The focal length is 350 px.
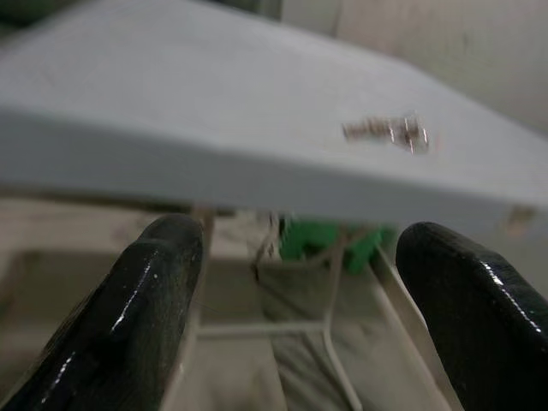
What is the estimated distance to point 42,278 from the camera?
3.045 feet

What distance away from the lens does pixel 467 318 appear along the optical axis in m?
0.073

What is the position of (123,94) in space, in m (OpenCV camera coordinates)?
(-0.093, -0.066, 0.208)

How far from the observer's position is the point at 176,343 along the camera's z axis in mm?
83

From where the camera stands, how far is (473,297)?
0.232 feet

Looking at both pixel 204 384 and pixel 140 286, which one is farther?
pixel 204 384

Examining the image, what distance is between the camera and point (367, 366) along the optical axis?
0.987m

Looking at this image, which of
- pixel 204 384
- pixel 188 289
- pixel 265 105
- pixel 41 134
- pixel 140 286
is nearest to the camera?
pixel 140 286

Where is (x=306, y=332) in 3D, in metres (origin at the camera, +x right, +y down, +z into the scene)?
(0.086, 0.377, 1.023)

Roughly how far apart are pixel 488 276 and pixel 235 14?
84.4 centimetres

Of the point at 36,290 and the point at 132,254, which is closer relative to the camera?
the point at 132,254

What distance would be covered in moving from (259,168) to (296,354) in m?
0.866

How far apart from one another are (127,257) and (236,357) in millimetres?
913

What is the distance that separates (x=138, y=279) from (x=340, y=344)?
1061 mm

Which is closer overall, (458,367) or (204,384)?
(458,367)

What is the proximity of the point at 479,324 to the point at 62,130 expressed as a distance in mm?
181

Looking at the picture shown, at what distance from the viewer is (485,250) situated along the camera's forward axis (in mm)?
75

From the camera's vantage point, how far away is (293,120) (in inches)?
10.97

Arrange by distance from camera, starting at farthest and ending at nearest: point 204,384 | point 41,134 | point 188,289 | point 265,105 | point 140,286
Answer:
point 204,384 > point 265,105 > point 41,134 > point 188,289 > point 140,286

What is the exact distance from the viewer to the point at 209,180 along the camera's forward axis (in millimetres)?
198

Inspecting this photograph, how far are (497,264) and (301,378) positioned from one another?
940 mm

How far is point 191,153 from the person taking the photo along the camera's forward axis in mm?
188

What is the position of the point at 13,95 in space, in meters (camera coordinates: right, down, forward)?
(-0.123, -0.051, 0.161)
